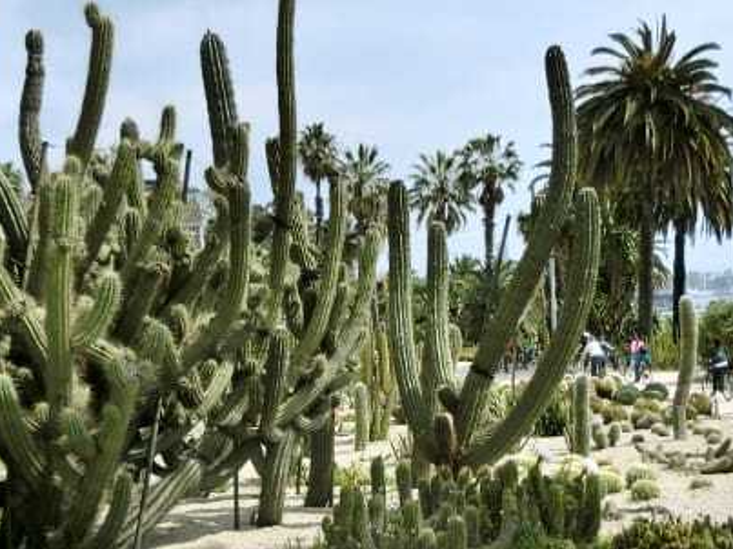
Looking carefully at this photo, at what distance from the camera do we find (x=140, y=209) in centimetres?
964

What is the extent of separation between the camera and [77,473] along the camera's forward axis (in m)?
7.92

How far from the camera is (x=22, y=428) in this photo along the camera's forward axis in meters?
7.40

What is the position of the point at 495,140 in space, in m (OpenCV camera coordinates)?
(7.28, -7.55, 57.28)

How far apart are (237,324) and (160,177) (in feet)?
5.22

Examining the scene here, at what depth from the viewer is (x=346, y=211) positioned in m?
10.3

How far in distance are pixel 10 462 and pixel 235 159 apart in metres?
3.28

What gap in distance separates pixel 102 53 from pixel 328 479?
17.3 ft

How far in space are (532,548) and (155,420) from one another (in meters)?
3.35

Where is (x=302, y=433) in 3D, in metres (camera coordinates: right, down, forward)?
(-0.68, 1.69, 10.52)

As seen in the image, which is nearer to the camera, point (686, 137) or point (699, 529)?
point (699, 529)

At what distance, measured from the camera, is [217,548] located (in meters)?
9.32

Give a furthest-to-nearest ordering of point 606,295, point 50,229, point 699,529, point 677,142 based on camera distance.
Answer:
point 606,295, point 677,142, point 699,529, point 50,229

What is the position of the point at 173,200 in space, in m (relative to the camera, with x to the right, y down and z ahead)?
(-1.69, -0.64, 8.72)

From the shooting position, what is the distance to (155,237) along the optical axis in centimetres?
840

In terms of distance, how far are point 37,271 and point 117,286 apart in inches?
49.6

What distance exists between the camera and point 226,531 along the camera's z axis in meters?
10.1

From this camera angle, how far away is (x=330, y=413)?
1080 cm

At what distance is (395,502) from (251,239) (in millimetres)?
4051

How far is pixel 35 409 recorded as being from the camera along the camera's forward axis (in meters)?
7.60

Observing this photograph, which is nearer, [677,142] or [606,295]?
[677,142]

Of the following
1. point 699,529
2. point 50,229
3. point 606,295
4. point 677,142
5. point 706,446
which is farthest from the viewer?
point 606,295

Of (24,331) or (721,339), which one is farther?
(721,339)
